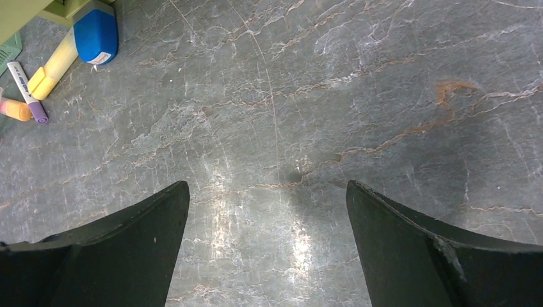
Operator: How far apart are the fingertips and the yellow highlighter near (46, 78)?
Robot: 334 mm
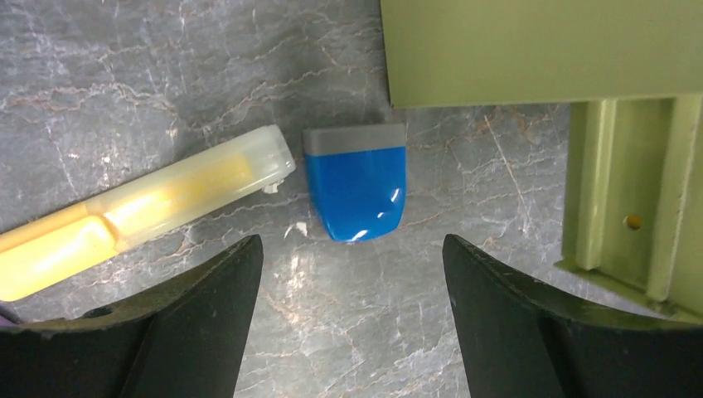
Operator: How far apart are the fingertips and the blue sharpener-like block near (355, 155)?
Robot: 38 mm
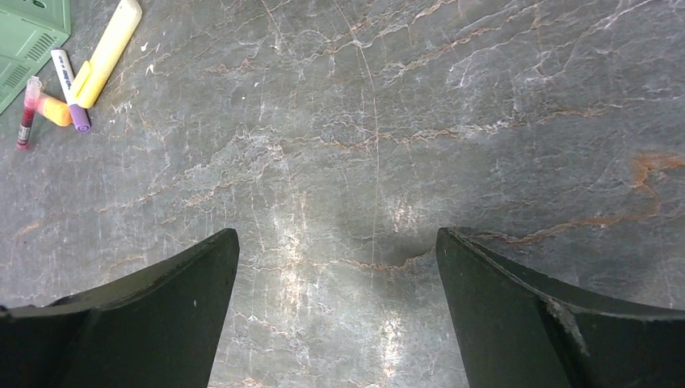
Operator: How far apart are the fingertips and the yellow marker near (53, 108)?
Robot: 384 mm
